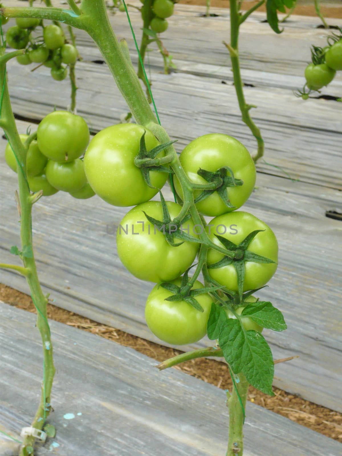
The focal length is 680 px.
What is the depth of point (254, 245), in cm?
61.9
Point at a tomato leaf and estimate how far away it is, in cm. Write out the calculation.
Location: (266, 315)
Endpoints: (246, 306), (287, 326)
Size in pixels = √((287 - 246)² + (326 - 306)²) = 46 px
Actual size ≈ 4.1 cm
Depth = focal length × actual size / size in pixels = 680 × 4.1 / 46 = 60.6 cm
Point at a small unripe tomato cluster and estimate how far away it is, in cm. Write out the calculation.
Location: (56, 156)
Endpoints: (53, 193), (60, 111)
Size in pixels = √((60 - 53)² + (193 - 111)²) = 82 px
Actual size ≈ 10.9 cm
Depth = focal length × actual size / size in pixels = 680 × 10.9 / 82 = 90.4 cm
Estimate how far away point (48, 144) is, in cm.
83.4
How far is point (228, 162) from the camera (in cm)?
62.4
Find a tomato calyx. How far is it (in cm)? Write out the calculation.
Location: (240, 256)
Endpoints: (238, 293), (258, 229)
Size in pixels = √((258 - 238)² + (293 - 229)²) = 67 px
Actual size ≈ 6.0 cm
Depth = focal length × actual size / size in pixels = 680 × 6.0 / 67 = 60.9 cm
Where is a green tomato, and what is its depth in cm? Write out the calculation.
Location: (120, 165)
Endpoints: (111, 126), (131, 205)
Size in pixels = √((131 - 111)² + (205 - 126)²) = 81 px
Actual size ≈ 7.3 cm
Depth = focal length × actual size / size in pixels = 680 × 7.3 / 81 = 61.3 cm
